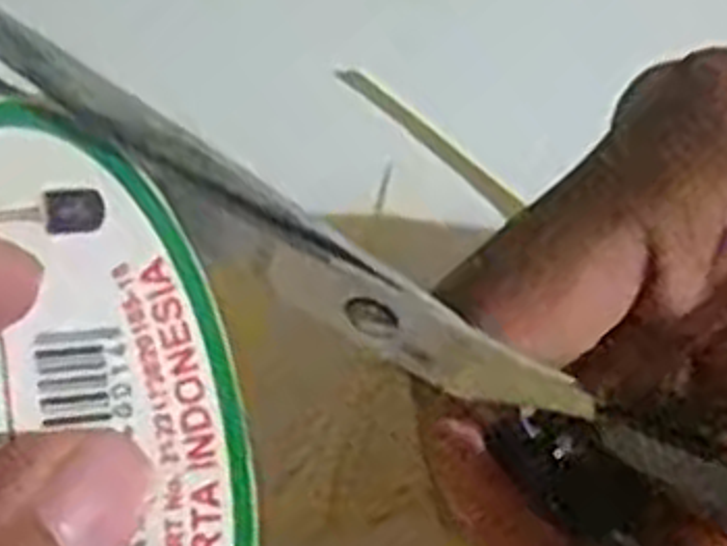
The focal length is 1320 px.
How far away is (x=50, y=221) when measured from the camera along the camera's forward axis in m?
0.148

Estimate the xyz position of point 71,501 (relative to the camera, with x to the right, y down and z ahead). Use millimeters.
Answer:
(-31, 24, 138)

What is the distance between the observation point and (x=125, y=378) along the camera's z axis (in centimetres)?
15.1

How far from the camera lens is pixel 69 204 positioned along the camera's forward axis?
149mm

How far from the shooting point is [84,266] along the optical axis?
14.9 centimetres

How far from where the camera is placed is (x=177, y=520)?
14.9cm

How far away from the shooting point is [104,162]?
0.492 ft

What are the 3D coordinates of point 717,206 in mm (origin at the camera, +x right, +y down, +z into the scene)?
(44, -8, 169)

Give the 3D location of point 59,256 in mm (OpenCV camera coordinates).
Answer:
(-34, -2, 148)

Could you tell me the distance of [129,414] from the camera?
0.151 metres

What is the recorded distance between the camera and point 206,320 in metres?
0.153

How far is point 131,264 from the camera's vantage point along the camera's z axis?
0.151m
